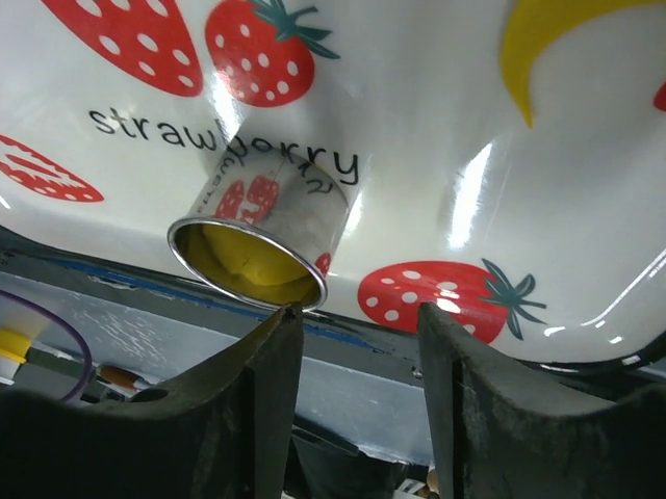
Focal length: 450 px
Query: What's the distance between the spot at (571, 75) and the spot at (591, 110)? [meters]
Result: 0.012 meters.
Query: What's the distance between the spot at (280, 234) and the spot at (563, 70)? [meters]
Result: 0.092 meters.
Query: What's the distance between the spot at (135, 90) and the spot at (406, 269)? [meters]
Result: 0.125 meters.
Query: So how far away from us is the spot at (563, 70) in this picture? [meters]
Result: 0.101 meters.
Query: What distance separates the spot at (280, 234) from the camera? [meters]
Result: 0.147 meters.
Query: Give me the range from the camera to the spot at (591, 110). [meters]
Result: 0.107 meters.
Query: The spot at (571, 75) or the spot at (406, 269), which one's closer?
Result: The spot at (571, 75).
